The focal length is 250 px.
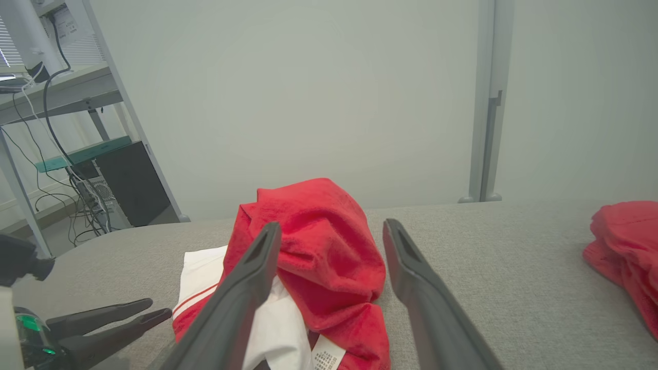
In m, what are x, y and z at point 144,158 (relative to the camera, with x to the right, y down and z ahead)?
(-0.952, -0.248, 1.300)

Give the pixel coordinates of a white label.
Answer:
(327,357)

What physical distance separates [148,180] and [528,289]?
61.24 inches

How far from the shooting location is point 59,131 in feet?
4.550

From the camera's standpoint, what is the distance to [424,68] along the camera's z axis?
58.2 centimetres

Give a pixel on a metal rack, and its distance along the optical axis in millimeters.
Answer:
(62,92), 732 millimeters

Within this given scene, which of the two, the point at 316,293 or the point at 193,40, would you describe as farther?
the point at 193,40

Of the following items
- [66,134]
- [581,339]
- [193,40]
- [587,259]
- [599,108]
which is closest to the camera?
[581,339]

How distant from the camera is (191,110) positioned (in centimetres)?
72.4

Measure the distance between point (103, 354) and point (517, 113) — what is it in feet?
2.627

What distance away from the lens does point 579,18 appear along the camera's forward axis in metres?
0.488

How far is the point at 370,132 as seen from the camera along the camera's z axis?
0.655 meters

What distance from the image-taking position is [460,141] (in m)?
0.624

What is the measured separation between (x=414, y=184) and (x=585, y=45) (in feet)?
1.494

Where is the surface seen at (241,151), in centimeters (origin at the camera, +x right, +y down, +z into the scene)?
(-25.4, -15.9, 74.2)

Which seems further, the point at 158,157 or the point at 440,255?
the point at 158,157

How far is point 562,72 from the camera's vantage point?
0.530 m

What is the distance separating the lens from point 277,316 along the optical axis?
0.186 m

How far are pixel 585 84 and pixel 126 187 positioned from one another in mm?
1646
